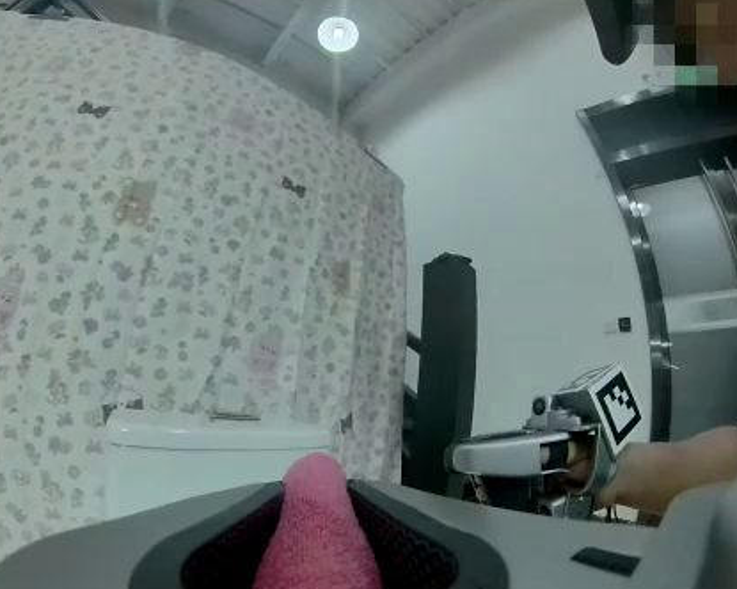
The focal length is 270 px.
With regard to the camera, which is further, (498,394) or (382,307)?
(498,394)

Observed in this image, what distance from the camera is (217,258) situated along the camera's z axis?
22.62 inches

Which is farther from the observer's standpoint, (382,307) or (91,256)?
(382,307)

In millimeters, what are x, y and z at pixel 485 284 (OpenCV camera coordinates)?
(973, -98, 2221)

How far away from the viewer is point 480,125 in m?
2.781

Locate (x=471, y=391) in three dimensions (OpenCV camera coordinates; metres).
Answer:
(0.377, 0.333, 0.906)

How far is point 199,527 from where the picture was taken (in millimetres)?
43

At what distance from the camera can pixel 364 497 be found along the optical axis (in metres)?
0.081

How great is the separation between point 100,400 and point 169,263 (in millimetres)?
320

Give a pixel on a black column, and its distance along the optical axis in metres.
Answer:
(443,371), 0.903 metres

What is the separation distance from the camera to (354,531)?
0.067m

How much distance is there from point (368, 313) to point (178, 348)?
2.023ft

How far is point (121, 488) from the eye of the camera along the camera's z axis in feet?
0.597

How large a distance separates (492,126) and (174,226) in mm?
3255

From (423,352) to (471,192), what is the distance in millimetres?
2159

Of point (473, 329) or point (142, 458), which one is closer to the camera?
point (142, 458)

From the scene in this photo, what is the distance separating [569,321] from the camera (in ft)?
5.871

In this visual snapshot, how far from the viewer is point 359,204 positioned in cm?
101.9
